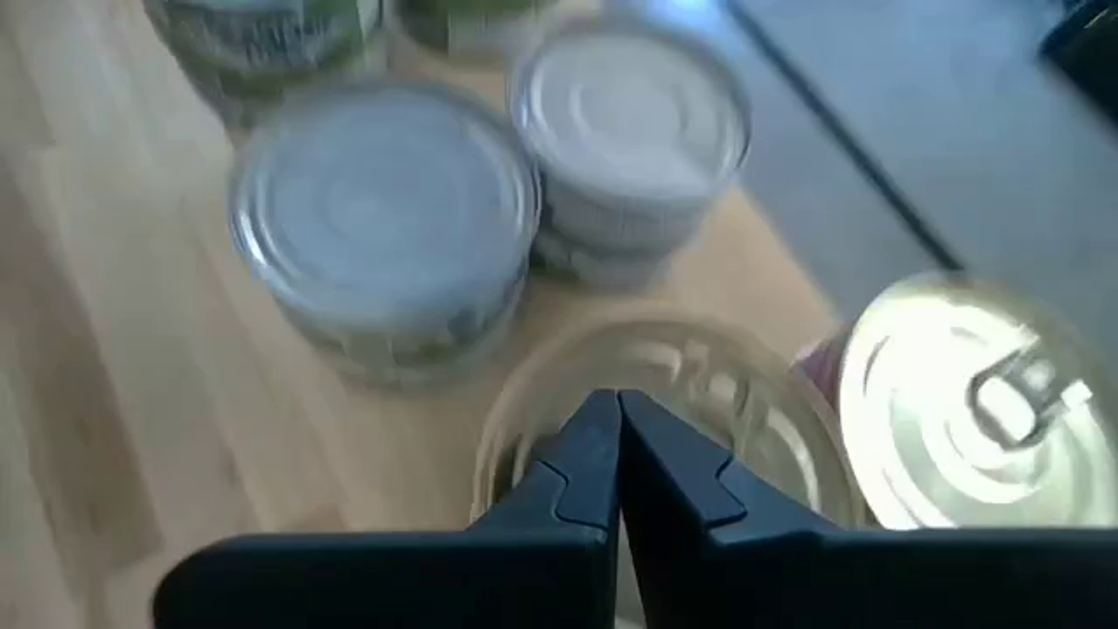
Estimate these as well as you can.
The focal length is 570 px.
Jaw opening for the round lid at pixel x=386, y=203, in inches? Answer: 3.4 in
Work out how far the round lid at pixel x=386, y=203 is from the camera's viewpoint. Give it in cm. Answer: 16.2 cm
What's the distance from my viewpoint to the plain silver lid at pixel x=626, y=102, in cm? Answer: 19.4 cm
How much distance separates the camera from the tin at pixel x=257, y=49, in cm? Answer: 19.5 cm
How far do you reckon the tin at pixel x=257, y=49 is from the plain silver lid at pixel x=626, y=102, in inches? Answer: 5.1 in
